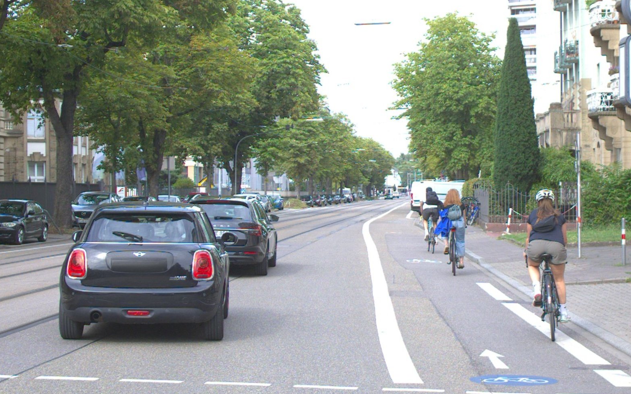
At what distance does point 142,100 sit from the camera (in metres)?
60.2

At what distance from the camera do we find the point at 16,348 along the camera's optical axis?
13.5 meters

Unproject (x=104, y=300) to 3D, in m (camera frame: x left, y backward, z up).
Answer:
(2.05, -13.50, -1.00)

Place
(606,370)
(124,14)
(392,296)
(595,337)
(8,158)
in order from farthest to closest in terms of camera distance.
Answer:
(8,158), (124,14), (392,296), (595,337), (606,370)

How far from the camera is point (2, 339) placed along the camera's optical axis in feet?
46.3

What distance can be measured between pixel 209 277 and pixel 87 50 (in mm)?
37382

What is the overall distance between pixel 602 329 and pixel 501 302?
4.37 meters

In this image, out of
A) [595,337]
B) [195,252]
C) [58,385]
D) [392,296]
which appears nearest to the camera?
[58,385]

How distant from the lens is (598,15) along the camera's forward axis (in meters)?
67.6

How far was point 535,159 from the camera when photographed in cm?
4860

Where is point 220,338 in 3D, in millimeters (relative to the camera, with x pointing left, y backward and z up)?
(954, -13897, -1407)

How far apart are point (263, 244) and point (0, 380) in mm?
13082

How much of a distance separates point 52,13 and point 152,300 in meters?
40.4

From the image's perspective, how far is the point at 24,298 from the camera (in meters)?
19.6

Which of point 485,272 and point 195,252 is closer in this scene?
point 195,252

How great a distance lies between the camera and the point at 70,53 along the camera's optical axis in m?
49.3

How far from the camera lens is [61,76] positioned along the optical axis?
4951 centimetres

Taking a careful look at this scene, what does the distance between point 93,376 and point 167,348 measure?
7.09 ft

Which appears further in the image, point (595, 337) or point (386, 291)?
point (386, 291)

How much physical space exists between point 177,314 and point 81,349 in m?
1.02

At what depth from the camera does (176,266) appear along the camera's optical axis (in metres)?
13.3

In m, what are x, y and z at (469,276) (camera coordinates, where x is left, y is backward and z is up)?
(-2.96, -26.70, -1.52)

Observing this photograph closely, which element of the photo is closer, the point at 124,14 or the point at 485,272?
the point at 485,272
